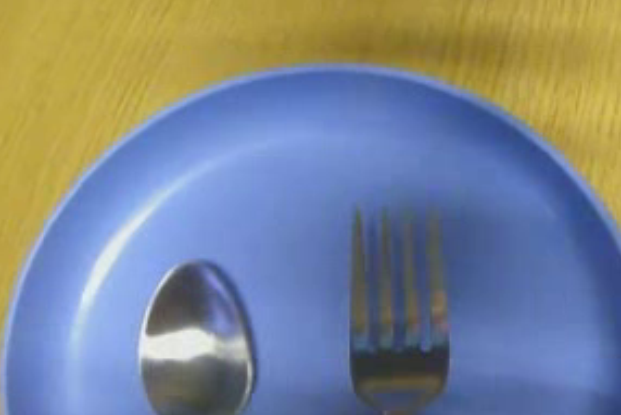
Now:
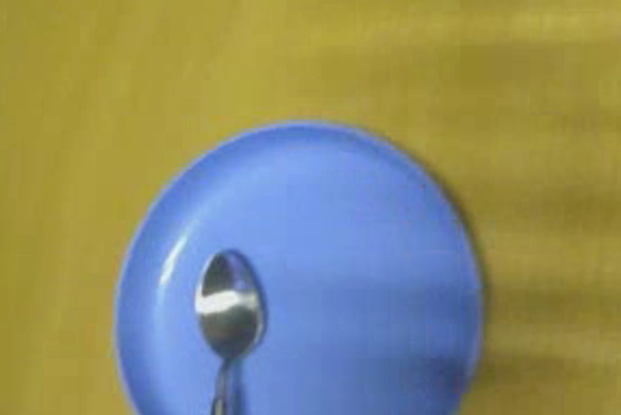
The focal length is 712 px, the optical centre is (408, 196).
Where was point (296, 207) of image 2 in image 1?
[315, 186]
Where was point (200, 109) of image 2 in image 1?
[168, 50]
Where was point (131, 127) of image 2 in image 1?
[60, 69]
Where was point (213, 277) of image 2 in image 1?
[173, 302]
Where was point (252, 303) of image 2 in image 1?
[236, 350]
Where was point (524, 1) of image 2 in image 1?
out of view
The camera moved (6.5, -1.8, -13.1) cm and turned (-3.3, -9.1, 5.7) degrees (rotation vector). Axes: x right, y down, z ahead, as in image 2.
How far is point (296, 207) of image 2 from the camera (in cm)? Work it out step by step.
In image 1: (315, 186)
Lens distortion: small
With the camera's turn undone = (315, 186) rotated by (3.3, 9.1, -5.7) degrees = (426, 149)
Shift in x = 426 - 296 = 130 px
Pixels from centre = 426 - 408 = 18 px
Depth = (focal length * move right - pixels from centre * move ahead) / shift = (712 * 6.5 - 18 * (-13.1)) / 130 = (4628 - (-235.8)) / 130 = 4863.8 / 130 = 37.4 cm
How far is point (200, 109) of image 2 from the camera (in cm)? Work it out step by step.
In image 1: (168, 50)
Lens distortion: too large to triangulate
Estimated depth: about 42.5 cm
